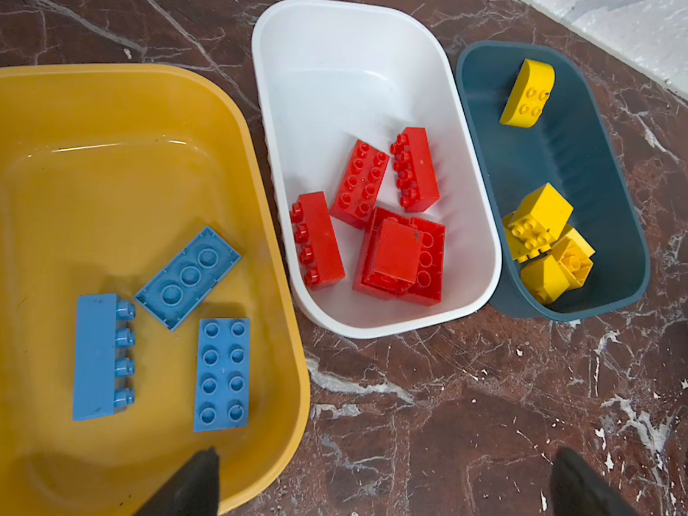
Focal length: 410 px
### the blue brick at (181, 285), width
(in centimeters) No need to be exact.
3cm

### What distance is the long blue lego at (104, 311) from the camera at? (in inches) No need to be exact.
9in

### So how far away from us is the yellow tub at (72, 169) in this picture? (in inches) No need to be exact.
11in

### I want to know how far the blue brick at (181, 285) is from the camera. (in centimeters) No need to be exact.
28cm

